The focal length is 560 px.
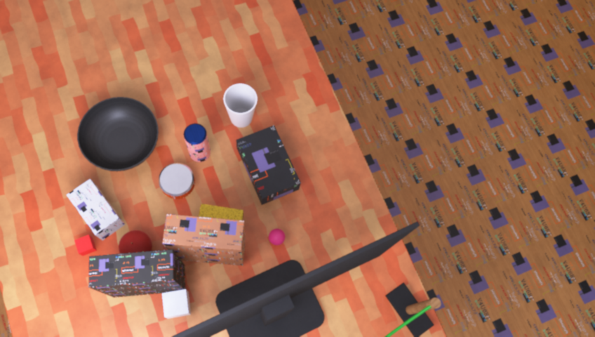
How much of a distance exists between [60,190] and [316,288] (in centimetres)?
66.3

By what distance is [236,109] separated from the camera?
1.467 metres

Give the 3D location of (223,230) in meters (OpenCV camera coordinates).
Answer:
(-0.151, 0.127, 1.150)

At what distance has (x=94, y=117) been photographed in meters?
1.403

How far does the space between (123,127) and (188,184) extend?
235 mm

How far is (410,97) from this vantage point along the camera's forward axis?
7.237ft

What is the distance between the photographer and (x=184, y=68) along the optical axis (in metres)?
1.497

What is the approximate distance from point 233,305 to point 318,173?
0.387m

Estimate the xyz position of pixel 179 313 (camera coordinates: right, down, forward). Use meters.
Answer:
(-0.261, 0.322, 1.253)

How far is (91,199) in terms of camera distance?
1302 mm

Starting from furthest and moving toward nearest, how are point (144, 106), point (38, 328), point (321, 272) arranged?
point (144, 106), point (38, 328), point (321, 272)

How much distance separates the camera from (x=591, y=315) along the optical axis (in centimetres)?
199.3

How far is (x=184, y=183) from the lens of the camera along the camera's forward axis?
1364mm

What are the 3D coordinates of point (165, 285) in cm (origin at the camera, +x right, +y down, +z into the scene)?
(-27.6, 24.5, 118.5)

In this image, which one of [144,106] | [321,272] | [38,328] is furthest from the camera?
[144,106]

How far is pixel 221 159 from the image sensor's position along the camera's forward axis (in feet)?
4.682

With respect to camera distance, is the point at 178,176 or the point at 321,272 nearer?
the point at 321,272

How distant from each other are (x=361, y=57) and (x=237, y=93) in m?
0.967

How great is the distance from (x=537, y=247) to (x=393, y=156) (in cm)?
61.7

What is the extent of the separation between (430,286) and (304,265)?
788 millimetres

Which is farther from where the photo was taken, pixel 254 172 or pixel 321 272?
pixel 254 172

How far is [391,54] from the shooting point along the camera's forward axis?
2.259 meters

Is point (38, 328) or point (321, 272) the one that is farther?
point (38, 328)
